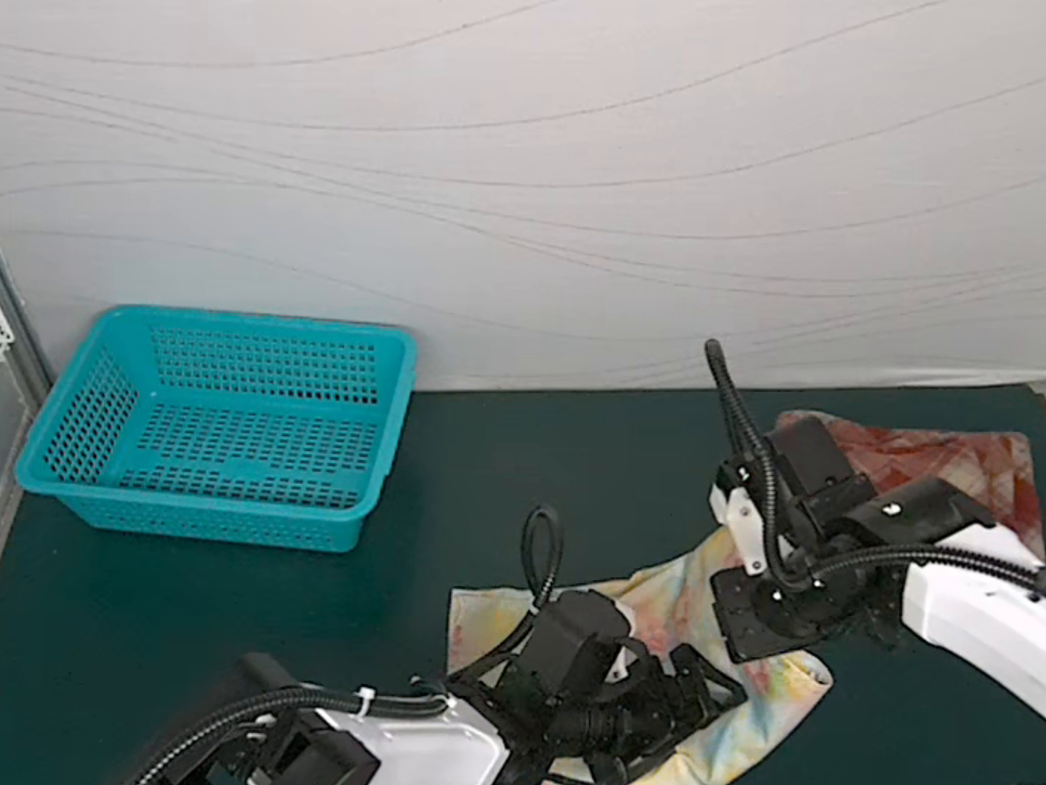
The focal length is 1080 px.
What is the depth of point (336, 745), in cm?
52.1
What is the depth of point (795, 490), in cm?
67.9
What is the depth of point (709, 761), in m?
0.895
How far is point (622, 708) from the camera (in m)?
0.817
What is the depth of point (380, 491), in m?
1.028
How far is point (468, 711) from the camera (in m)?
0.699
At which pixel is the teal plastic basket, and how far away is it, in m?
(214, 428), 1.205 m
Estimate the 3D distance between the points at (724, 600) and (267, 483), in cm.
56.8
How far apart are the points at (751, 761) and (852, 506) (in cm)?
29.0
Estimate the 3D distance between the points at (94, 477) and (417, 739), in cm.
67.0
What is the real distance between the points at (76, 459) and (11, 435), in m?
0.119
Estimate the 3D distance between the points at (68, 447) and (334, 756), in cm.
70.5
